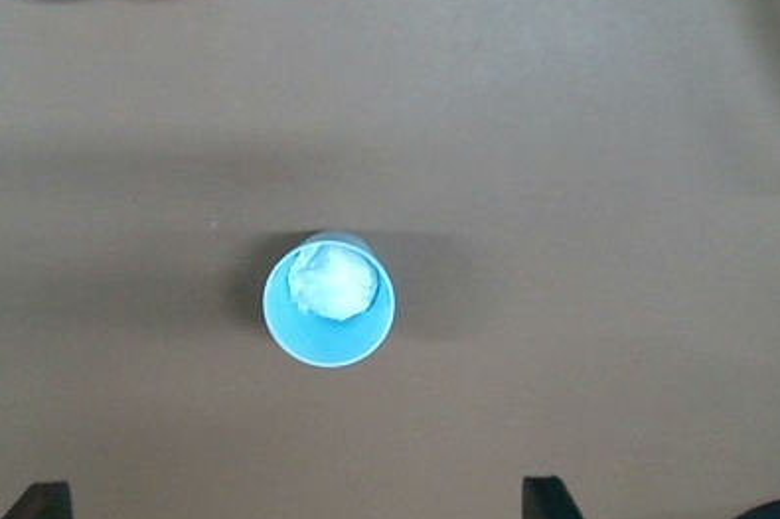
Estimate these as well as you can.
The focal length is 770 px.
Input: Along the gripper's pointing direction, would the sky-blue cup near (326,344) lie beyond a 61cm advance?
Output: No
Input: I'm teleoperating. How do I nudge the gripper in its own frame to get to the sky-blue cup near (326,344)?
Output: 0.2cm to the left, 6.7cm down, 33.2cm forward
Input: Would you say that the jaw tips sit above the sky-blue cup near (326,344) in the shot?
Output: No
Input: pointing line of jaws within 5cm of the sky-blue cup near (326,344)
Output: No
